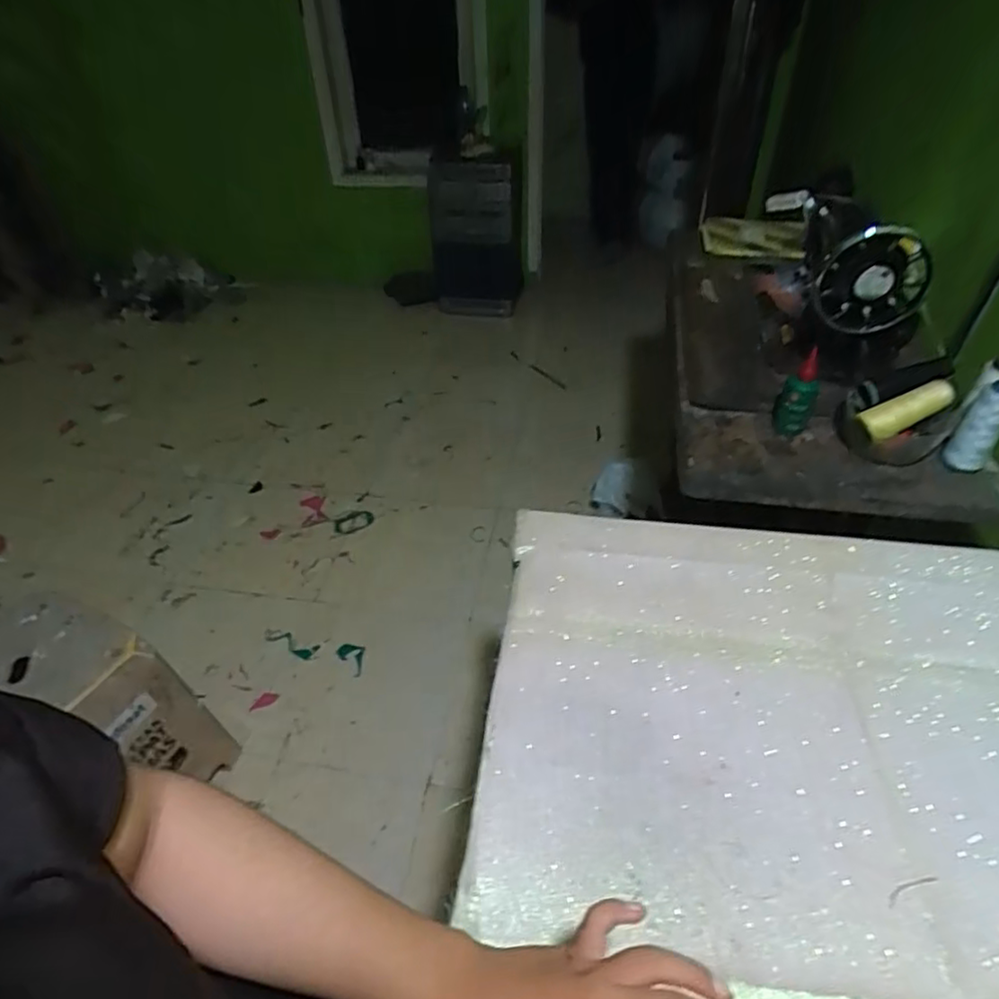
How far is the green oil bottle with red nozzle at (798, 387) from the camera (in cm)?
84.1
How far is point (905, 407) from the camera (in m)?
0.778
